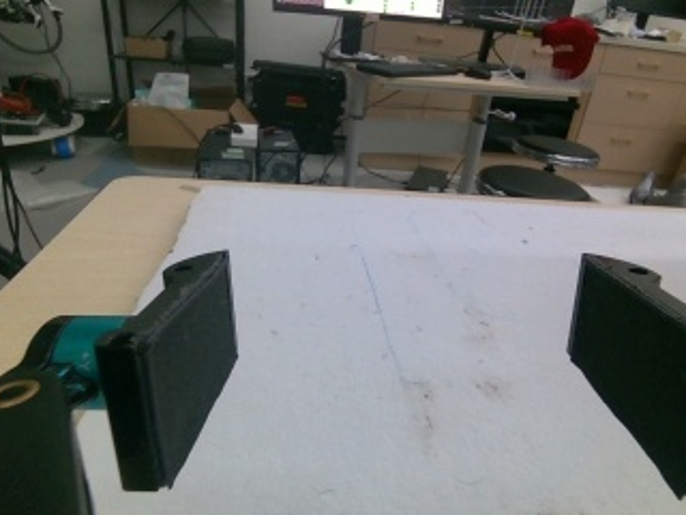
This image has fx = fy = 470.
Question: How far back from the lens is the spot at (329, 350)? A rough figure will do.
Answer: I'd say 0.24 m.

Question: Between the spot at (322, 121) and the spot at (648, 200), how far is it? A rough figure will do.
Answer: I'd say 1.80 m.

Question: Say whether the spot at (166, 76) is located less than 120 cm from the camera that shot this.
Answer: No

